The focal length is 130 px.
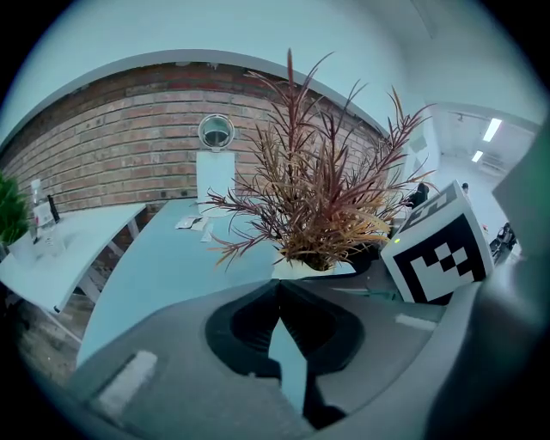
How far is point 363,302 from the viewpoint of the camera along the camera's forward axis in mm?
61

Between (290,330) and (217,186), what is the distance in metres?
0.40

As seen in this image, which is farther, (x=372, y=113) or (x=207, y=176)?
(x=372, y=113)

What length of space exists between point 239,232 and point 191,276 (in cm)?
16.9

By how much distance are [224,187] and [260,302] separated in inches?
15.01

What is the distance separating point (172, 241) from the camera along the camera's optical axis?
26.7 cm

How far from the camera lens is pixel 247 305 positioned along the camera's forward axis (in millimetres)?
65

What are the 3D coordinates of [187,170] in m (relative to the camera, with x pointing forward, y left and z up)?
(0.510, 0.407, 0.221)

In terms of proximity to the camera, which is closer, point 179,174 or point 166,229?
point 166,229

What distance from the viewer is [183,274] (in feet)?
0.64

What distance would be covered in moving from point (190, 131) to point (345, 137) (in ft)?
3.15

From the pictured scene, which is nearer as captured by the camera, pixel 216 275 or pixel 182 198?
pixel 216 275

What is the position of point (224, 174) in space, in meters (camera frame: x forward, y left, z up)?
(0.376, 0.160, 0.139)

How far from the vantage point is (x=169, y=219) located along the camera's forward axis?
35.6 cm

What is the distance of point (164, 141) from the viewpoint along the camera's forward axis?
41.3 cm

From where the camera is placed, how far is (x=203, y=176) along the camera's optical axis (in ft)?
1.20

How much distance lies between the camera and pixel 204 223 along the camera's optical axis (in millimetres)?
358

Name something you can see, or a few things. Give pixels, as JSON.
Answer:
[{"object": "plant", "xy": [319, 188]}]
